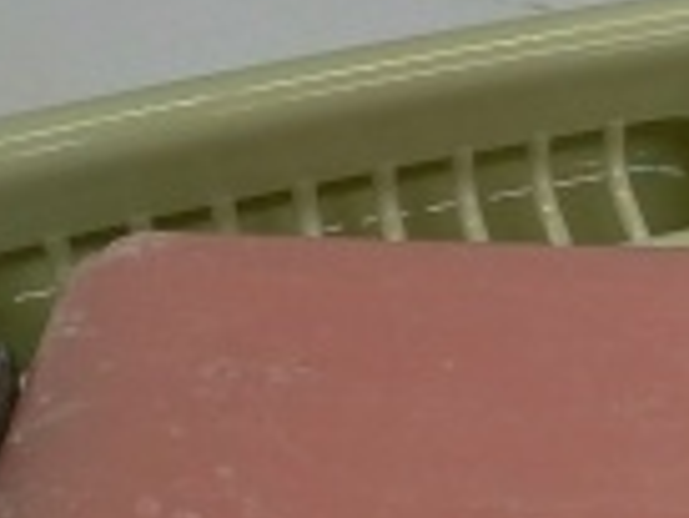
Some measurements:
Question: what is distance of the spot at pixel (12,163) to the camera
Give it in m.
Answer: Its depth is about 0.119 m.

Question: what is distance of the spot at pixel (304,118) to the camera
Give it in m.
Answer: Its depth is about 0.124 m.

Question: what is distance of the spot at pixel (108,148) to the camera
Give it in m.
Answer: Its depth is about 0.121 m.

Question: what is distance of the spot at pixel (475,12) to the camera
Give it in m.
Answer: Its depth is about 0.169 m.

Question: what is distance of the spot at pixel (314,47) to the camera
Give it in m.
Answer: Its depth is about 0.165 m.

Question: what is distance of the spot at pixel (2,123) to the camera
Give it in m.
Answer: Its depth is about 0.120 m.

